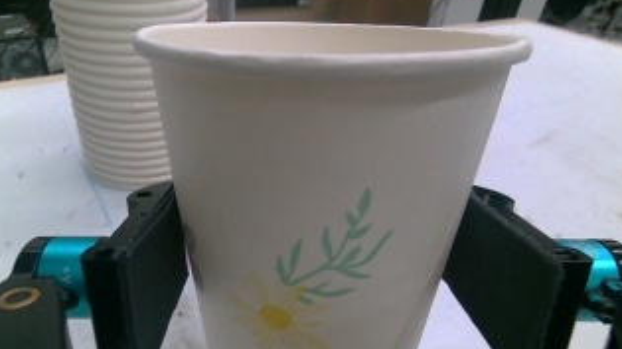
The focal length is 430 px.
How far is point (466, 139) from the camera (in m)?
0.07
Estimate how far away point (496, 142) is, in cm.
30.7
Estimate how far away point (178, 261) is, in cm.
9.5
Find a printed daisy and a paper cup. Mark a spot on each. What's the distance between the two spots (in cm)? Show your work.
Printed daisy: pixel (275, 314), depth ~ 8.0 cm
Paper cup: pixel (330, 117), depth ~ 5.8 cm
Gap across the image ~ 3.3 cm
Depth gap = 8.0 - 5.8 = 2.2 cm
Straight-line distance = sqrt(gap across the image**2 + depth gap**2) = sqrt(3.3**2 + 2.2**2) = 4.0 cm
